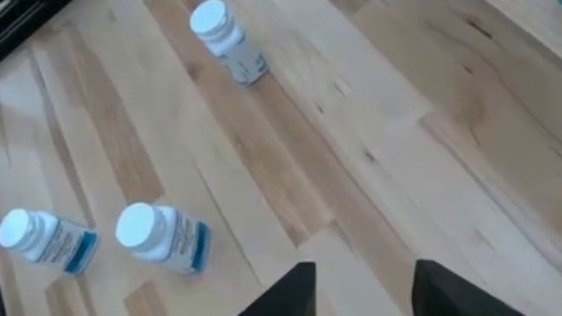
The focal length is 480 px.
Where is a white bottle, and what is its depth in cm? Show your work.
Pixel: (216, 27)
Opposite edges: (198, 6), (259, 76)
Size in pixels = sqrt((259 - 198)^2 + (76 - 6)^2) = 93 px
Real size ≈ 9.0 cm
Depth = focal length * real size / size in pixels = 480 * 9.0 / 93 = 46.5 cm
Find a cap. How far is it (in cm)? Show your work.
Pixel: (140, 225)
Opposite edges: (129, 249), (151, 205)
Size in pixels = sqrt((151 - 129)^2 + (249 - 205)^2) = 49 px
Real size ≈ 3.9 cm
Depth = focal length * real size / size in pixels = 480 * 3.9 / 49 = 38.2 cm
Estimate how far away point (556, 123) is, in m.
0.39
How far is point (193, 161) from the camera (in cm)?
50.7
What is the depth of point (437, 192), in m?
0.40
